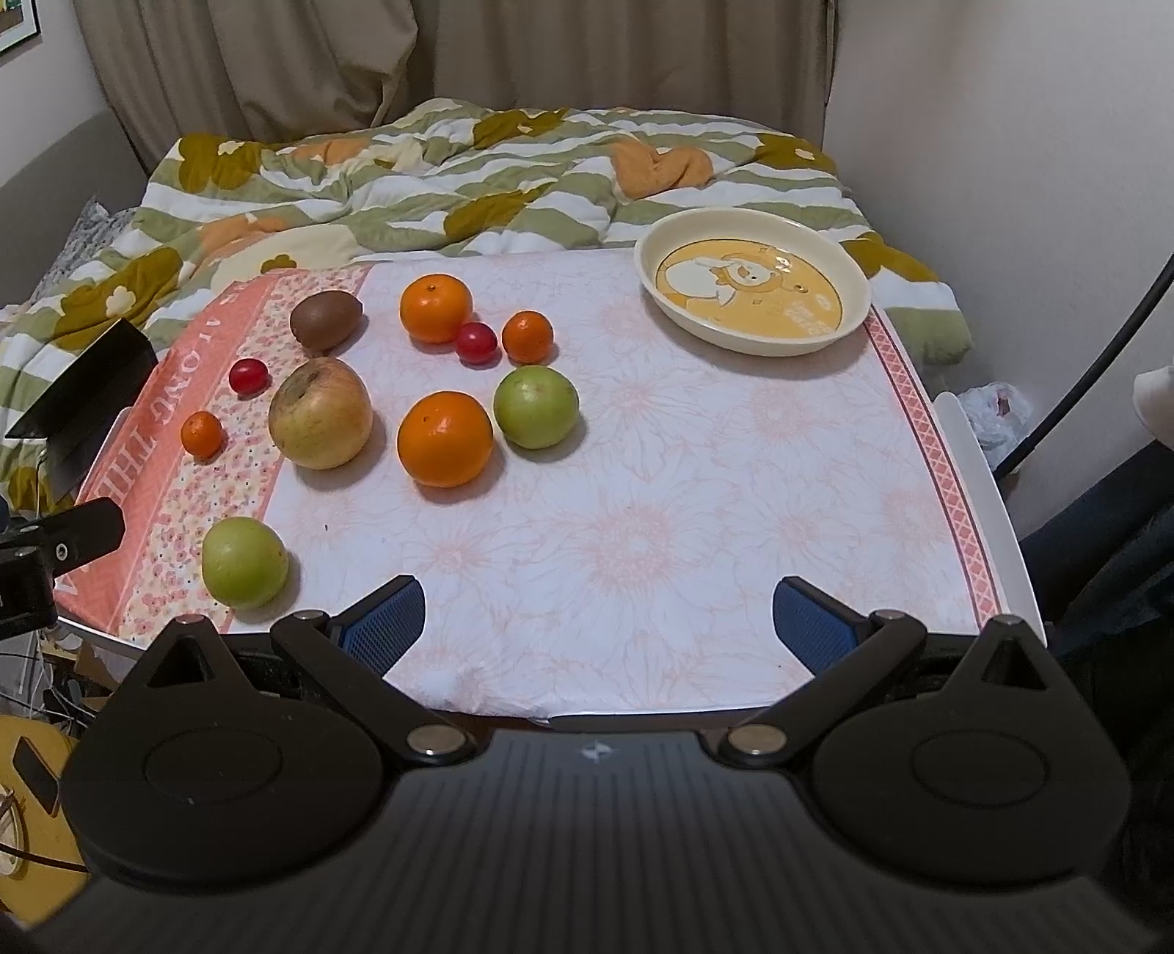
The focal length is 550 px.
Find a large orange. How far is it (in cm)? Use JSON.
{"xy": [446, 432], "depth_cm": 30.5}
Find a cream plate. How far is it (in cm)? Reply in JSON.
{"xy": [748, 279], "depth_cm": 45.1}
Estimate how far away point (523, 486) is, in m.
0.33
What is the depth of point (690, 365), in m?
0.39
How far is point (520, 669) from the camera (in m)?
0.26
